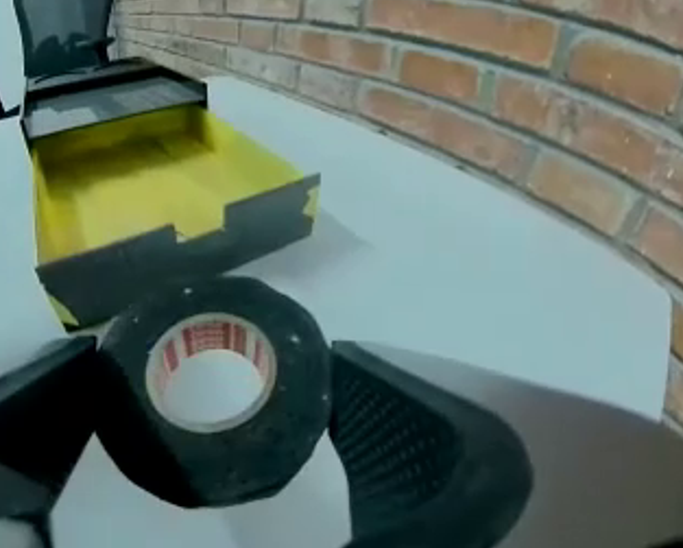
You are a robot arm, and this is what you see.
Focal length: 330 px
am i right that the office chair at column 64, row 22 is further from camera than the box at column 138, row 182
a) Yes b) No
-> a
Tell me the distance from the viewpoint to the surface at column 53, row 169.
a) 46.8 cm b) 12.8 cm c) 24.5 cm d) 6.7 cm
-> c
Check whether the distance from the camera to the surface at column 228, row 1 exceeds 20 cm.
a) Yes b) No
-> a
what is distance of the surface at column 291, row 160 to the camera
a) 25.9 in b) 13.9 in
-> b
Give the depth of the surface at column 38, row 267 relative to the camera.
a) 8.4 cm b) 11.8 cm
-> b
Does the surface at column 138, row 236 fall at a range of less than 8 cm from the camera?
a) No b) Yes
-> a
